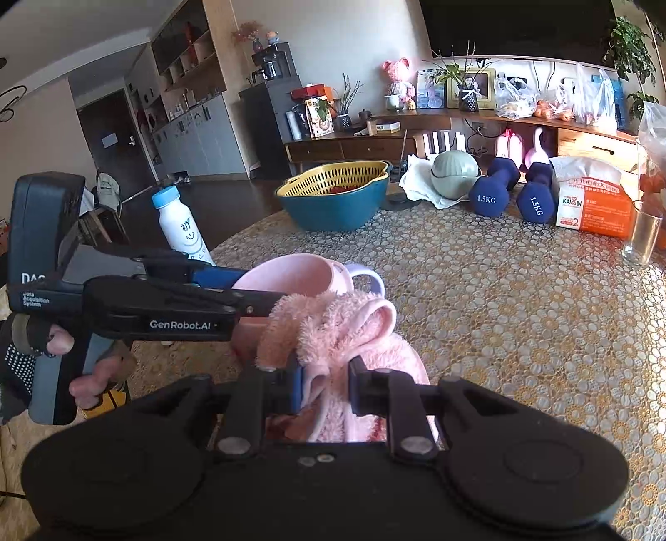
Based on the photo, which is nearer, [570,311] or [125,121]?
[570,311]

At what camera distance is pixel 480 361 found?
9.53 inches

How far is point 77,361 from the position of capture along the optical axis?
0.490 feet

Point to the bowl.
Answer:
(291,273)

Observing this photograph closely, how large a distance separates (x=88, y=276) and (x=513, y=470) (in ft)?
0.658

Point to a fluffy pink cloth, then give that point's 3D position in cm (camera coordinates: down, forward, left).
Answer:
[333, 321], at (1.5, 12.7, -0.3)

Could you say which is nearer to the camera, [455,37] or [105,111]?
[455,37]

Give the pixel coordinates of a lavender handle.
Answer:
(369, 277)

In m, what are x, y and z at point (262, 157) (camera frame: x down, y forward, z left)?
(-1.218, 2.774, 0.619)

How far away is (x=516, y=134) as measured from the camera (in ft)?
4.379

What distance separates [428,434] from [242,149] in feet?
10.906

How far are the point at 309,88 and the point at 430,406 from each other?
8.733ft

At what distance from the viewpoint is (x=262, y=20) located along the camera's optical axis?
6.774ft

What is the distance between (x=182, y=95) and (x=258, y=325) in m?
4.375

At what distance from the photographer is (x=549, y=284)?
0.290 m

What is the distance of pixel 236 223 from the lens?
6.920ft

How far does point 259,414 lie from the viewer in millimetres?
68

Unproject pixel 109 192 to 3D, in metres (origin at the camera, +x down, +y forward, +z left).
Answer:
(-0.954, 2.555, 2.254)

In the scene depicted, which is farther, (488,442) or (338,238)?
(338,238)

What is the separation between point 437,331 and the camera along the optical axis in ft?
0.932
